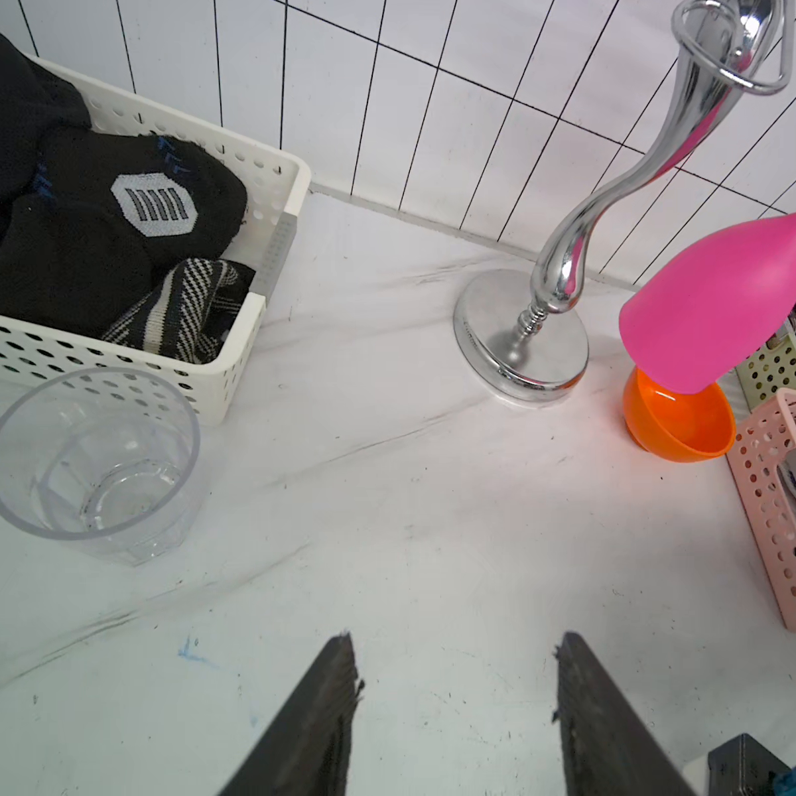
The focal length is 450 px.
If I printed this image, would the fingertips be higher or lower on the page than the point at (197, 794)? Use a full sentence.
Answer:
In the image, the fingertips appear higher than the point at (197, 794).
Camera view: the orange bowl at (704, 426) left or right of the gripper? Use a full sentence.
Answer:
Relative to my fingers, the orange bowl is on my right.
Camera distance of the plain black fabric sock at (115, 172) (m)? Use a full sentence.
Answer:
The z-distance from the camera to the plain black fabric sock at (115, 172) is 0.300 m.
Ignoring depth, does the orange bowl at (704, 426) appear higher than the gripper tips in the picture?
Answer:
Yes.
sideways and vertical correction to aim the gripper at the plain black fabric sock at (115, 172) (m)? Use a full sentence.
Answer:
Lining the jaws up with the plain black fabric sock at (115, 172) requires a translation of 0.218 m to the left and 0.080 m up.
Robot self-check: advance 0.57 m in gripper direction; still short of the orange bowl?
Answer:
No.
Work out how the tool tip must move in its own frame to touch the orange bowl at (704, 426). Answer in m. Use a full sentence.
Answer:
Go 0.263 m to the right, 0.136 m down and 0.324 m forward.
